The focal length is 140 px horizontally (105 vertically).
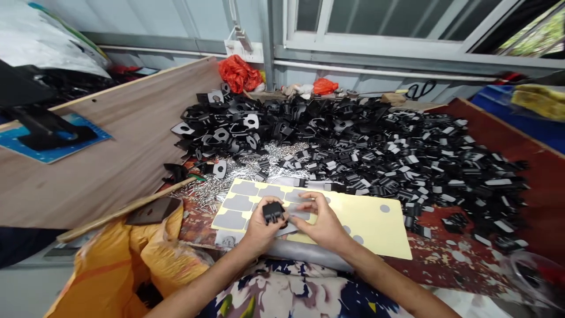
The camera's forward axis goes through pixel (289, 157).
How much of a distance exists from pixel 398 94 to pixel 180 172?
1.052m

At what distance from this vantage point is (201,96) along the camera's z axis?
481 millimetres

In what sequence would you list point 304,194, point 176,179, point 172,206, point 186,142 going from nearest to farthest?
point 304,194 < point 172,206 < point 176,179 < point 186,142

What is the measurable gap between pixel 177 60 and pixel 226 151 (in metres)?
0.759

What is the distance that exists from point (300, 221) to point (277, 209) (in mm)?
56

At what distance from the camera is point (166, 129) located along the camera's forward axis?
424 millimetres

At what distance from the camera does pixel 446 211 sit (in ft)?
1.395

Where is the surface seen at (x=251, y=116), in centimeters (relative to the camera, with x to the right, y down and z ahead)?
(-13.8, -19.5, 49.9)

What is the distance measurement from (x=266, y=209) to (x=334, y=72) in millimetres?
851

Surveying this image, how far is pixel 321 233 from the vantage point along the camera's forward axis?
242mm

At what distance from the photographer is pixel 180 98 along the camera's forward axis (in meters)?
0.454

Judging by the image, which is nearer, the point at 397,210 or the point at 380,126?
the point at 397,210

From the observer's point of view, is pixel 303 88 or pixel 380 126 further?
pixel 303 88

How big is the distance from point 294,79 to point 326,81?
16.8 centimetres

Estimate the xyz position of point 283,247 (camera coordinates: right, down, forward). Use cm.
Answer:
(-1.4, 28.2, 32.8)

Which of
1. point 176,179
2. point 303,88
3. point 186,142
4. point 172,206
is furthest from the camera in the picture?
point 303,88

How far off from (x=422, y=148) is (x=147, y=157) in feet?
2.798

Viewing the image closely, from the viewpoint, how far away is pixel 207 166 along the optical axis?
18.98 inches

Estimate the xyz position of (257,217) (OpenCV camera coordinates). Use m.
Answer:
(-0.066, 0.161, 0.280)

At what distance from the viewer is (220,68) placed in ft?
1.943

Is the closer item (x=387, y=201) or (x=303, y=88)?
(x=387, y=201)

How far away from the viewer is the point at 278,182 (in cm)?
44.7

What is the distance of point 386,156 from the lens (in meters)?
0.463
